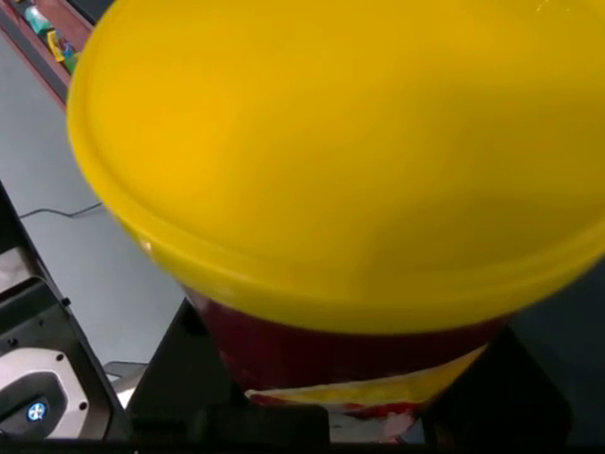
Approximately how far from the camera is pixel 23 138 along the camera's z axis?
157.0 cm

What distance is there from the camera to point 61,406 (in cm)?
40.8

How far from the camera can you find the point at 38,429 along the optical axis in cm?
40.2

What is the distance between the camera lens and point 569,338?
0.792 feet

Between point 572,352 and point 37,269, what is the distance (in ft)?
1.76

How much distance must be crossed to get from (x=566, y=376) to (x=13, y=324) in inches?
21.16

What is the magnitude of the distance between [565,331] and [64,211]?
60.65 inches

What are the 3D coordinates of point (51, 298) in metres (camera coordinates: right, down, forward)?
(-0.303, 0.086, 0.488)

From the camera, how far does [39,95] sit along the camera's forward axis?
166.8 centimetres

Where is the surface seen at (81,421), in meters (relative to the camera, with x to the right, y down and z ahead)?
(-0.217, 0.191, 0.398)

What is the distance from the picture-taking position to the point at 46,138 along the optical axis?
5.150 feet

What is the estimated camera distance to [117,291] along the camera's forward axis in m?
1.28

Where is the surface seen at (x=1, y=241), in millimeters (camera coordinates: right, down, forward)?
(-376, 18, 504)

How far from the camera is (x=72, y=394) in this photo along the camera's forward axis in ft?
1.35

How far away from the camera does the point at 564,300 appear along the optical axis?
0.25 metres

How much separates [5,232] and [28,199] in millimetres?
1119

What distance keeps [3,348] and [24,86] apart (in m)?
1.66
